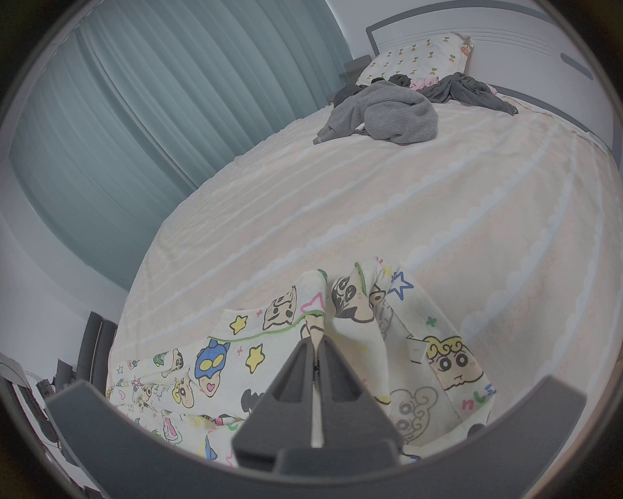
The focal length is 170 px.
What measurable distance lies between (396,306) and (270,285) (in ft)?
0.453

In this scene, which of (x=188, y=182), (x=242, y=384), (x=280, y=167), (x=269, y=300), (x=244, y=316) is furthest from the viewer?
(x=188, y=182)

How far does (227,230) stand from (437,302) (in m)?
0.379

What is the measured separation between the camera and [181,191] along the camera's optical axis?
3.748ft

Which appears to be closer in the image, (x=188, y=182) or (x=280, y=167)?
(x=280, y=167)

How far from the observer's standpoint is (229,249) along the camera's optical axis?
0.295 m

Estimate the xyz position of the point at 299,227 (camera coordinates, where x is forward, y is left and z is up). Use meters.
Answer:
(0.239, 0.016, 0.033)

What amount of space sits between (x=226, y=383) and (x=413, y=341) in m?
0.152

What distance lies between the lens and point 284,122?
3.737ft

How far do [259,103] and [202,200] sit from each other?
930 mm

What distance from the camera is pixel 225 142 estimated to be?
41.95 inches

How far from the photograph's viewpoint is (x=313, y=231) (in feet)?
0.721

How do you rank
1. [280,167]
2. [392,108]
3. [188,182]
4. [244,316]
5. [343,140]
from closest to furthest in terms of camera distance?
1. [244,316]
2. [392,108]
3. [343,140]
4. [280,167]
5. [188,182]

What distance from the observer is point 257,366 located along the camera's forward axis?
4.29 inches

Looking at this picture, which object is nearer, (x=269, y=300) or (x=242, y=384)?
(x=242, y=384)

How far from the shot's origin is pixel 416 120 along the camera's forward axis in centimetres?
21.8

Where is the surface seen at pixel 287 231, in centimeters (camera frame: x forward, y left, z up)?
(24.5, 3.4, 2.8)

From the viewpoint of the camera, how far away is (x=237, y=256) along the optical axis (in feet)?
0.877

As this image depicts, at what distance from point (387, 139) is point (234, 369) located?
44.2 centimetres

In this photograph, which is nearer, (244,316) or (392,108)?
(244,316)

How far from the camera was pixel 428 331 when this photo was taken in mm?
105

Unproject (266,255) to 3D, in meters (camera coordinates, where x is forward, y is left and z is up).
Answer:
(0.234, 0.064, -0.007)

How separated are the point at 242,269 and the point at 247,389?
0.171 m
